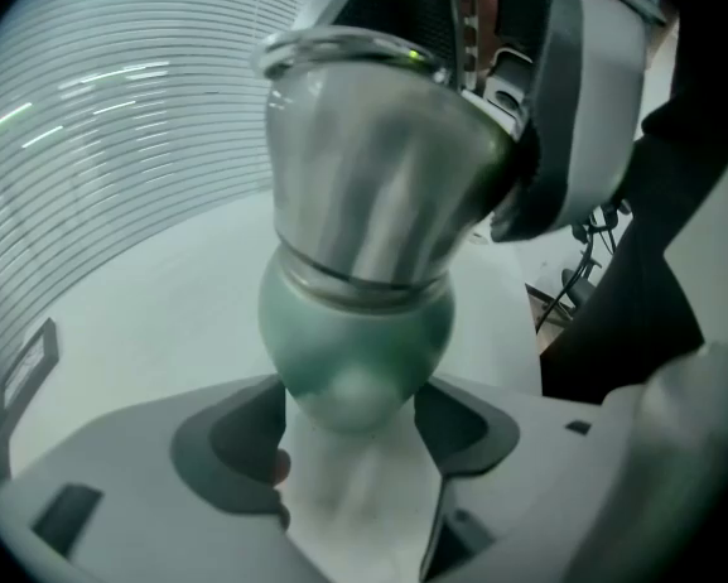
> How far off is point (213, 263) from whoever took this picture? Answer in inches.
7.9 inches.
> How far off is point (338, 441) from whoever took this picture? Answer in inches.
3.9 inches.
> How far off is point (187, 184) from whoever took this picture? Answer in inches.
10.7 inches.
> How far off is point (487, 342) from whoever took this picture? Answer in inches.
6.5 inches.
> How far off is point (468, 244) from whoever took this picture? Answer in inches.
12.3 inches.
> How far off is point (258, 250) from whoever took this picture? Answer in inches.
9.1 inches.
